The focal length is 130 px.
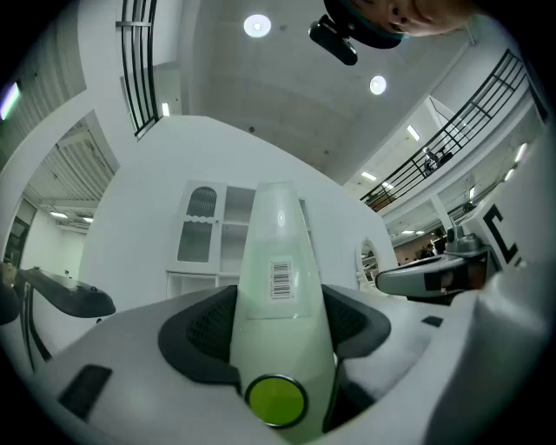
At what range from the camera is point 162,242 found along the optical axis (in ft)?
2.520

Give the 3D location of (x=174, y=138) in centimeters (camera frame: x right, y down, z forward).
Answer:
(-139.5, -112.7, 132.6)

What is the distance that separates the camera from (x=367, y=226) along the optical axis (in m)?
1.806

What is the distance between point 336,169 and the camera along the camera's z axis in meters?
5.565

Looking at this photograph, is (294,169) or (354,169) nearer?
(294,169)

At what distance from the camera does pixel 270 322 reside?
0.064 metres

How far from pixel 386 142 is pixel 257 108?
15.429ft

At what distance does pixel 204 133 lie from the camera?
5.120 ft

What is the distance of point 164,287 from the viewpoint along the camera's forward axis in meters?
0.571

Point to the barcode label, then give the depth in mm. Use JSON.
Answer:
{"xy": [280, 279], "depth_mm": 81}

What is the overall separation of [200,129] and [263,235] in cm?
235.7

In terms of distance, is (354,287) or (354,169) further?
(354,169)

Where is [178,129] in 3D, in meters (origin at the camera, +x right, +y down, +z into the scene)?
(-1.463, -1.363, 1.432)

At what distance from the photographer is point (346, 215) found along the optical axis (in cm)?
172.6

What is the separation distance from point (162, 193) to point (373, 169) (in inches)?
261.04

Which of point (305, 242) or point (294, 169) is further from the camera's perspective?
point (294, 169)

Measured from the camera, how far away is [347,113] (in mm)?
3691

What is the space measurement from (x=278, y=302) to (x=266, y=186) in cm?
12.1
